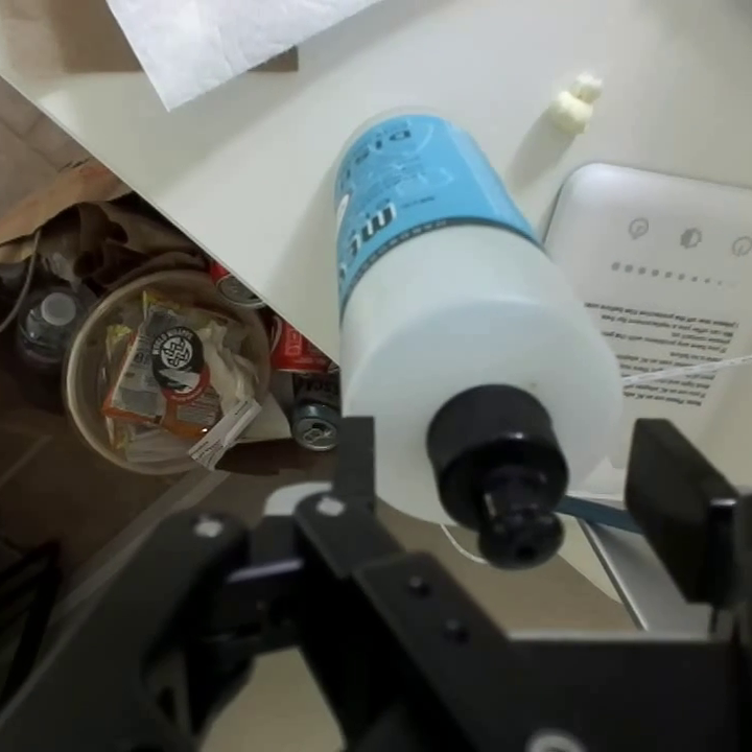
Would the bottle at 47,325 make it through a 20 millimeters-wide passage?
no
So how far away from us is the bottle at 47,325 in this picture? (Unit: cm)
68.8
